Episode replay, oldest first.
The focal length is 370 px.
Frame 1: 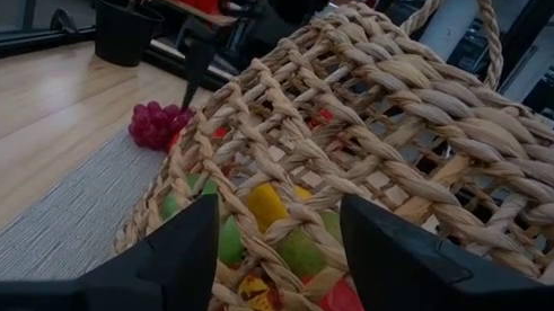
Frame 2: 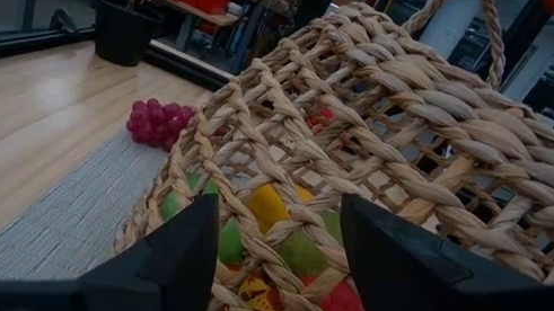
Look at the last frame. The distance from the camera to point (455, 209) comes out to 117 millimeters.
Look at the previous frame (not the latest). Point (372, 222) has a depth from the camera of 86 millimeters.
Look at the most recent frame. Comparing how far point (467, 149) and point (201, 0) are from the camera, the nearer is point (467, 149).
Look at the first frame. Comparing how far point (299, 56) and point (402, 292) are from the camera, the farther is point (299, 56).
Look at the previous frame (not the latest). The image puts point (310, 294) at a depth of 132 millimeters.
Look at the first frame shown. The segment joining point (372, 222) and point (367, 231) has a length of 3 millimeters.
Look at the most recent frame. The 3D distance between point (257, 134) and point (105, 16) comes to 605 millimeters.
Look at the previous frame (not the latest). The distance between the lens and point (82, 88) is 512 millimeters.
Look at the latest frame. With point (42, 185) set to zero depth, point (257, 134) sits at -159 millimeters.
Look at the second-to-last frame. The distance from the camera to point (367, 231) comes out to 88 millimeters.
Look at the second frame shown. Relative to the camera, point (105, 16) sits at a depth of 624 millimeters.
